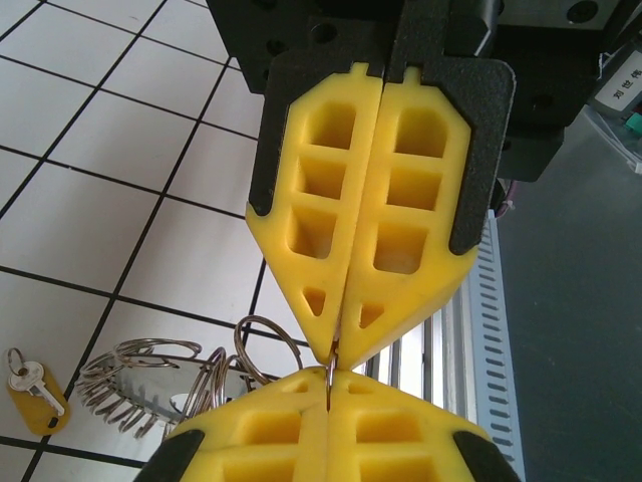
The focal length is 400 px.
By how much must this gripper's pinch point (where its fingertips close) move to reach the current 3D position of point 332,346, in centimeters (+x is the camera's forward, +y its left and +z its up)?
(-0.7, -0.2, 1.2)

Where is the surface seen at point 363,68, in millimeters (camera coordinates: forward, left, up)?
(86, -10, 38)

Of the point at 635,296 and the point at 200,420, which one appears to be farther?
the point at 635,296

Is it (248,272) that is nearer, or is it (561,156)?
(248,272)

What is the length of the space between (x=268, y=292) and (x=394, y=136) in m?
0.256

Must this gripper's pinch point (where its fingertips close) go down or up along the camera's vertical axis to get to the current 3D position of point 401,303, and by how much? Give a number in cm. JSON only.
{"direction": "up", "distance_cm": 2.2}

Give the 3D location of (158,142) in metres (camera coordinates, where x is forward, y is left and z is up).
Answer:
(0.373, 0.151, 0.095)

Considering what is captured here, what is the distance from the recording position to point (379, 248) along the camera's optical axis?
89 mm

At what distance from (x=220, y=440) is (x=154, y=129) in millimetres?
375

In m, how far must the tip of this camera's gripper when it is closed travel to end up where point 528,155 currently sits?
0.094

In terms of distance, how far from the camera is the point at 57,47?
1.303ft

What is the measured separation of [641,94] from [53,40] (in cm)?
81.3

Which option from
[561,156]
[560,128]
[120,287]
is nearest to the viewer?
[560,128]

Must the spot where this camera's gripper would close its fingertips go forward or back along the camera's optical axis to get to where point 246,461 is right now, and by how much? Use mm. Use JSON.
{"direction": "back", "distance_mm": 35}

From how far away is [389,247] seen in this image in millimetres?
89

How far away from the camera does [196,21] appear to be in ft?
1.585

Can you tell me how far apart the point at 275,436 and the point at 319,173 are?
2.16 inches

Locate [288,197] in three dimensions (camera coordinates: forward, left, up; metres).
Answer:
(0.087, 0.007, 0.010)

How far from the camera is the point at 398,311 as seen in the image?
83mm

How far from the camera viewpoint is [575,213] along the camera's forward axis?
50.2 centimetres

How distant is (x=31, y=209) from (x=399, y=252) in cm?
32.4

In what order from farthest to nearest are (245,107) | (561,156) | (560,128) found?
(561,156)
(245,107)
(560,128)

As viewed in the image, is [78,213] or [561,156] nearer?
[78,213]

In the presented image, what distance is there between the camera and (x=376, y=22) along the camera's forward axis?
0.090 m

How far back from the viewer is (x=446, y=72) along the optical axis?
81mm

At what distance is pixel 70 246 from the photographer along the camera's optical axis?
29.9 centimetres

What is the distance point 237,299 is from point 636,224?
540mm
